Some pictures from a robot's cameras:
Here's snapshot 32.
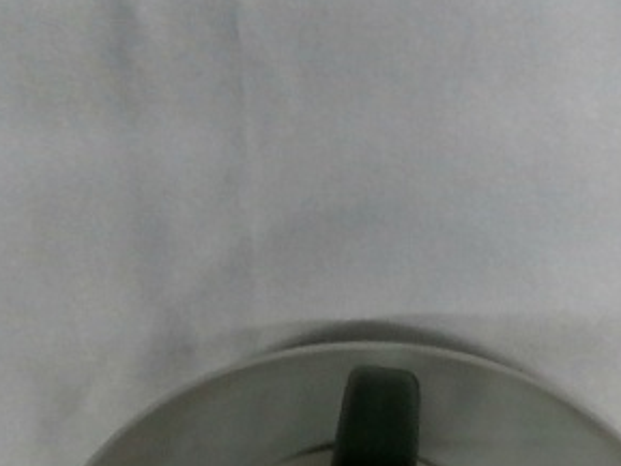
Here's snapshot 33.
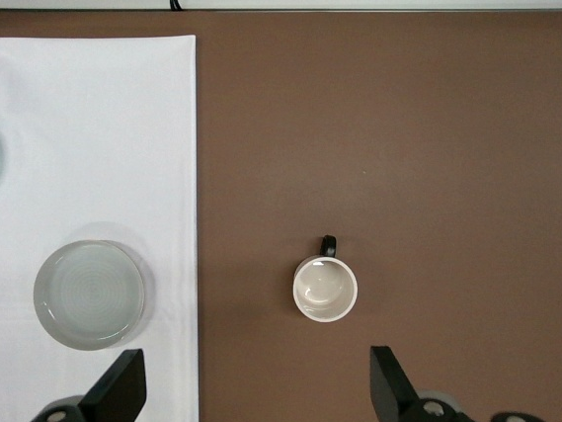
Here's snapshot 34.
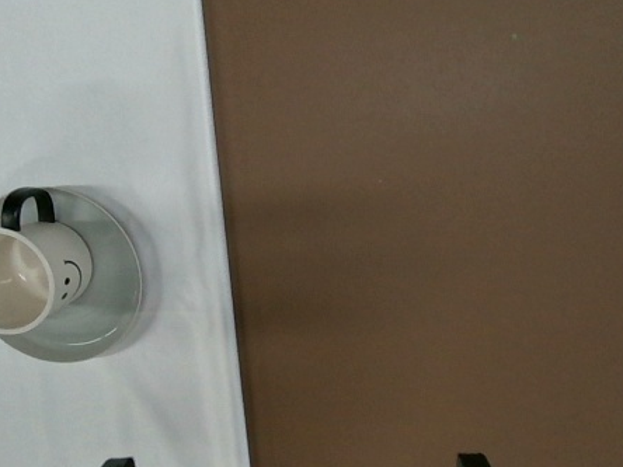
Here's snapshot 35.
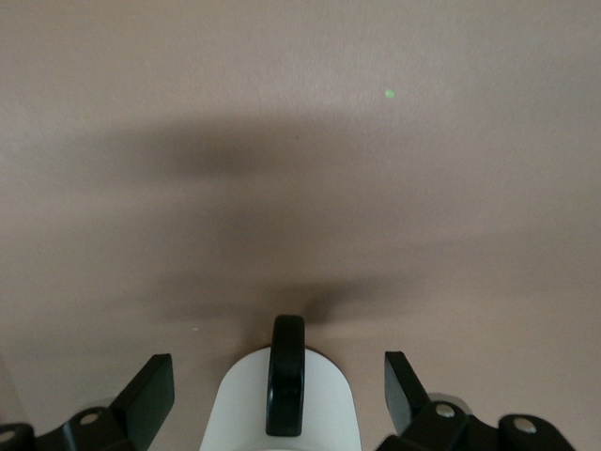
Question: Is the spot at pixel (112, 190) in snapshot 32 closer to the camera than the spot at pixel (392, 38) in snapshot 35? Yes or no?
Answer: no

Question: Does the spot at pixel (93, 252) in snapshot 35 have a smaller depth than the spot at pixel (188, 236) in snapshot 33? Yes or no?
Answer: yes

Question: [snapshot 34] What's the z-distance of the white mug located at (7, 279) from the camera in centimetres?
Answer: around 57.9 centimeters

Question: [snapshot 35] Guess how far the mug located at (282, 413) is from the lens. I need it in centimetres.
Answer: around 16.7 centimeters

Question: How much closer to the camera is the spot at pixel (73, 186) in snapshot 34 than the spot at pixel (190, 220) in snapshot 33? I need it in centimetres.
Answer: 9.2 centimeters

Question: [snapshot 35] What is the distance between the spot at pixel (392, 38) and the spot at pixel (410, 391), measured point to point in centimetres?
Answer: around 16.3 centimeters

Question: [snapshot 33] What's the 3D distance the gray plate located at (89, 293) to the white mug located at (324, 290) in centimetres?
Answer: around 40.0 centimeters

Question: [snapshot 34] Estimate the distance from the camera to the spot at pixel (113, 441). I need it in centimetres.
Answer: around 60.9 centimeters

